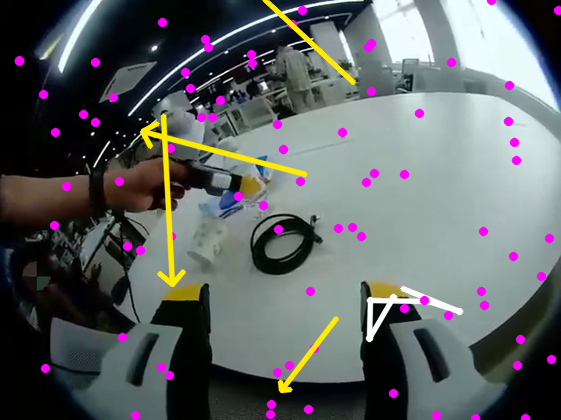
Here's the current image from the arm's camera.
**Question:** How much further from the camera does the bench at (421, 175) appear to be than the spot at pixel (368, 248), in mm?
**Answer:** I'd say 57 mm.

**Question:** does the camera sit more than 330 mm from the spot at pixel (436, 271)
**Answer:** no

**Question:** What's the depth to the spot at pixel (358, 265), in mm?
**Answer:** About 227 mm from the camera.

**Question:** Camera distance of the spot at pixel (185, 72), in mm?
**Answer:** I'd estimate 3595 mm.

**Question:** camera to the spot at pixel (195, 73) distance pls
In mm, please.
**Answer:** Somewhere near 3999 mm.

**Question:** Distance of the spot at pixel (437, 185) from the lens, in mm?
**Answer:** 260 mm.

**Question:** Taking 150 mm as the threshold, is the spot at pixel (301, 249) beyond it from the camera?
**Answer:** yes

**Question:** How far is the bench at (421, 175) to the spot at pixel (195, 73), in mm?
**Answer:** ~6136 mm

